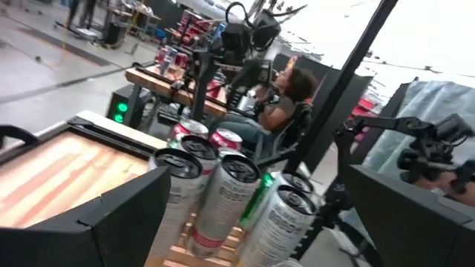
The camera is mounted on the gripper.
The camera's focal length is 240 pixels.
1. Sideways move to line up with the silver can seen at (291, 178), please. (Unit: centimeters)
6.3 cm right
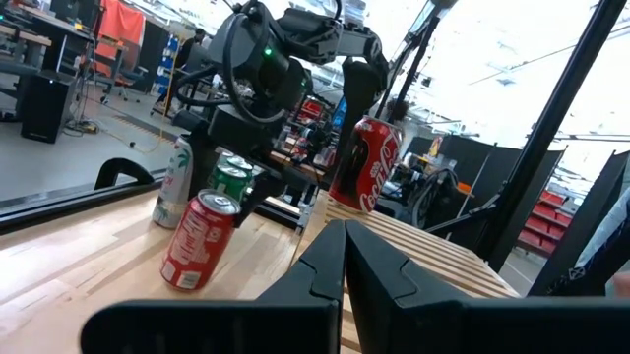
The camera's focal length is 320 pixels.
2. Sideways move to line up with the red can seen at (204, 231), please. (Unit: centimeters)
14.8 cm left
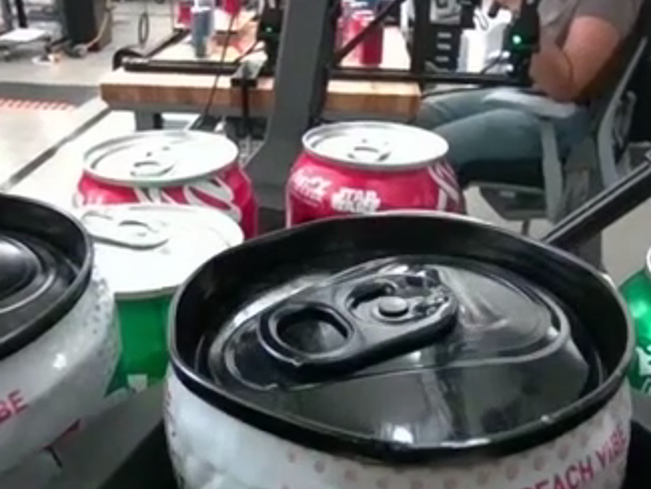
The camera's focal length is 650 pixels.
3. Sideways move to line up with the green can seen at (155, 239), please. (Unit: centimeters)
5.3 cm left
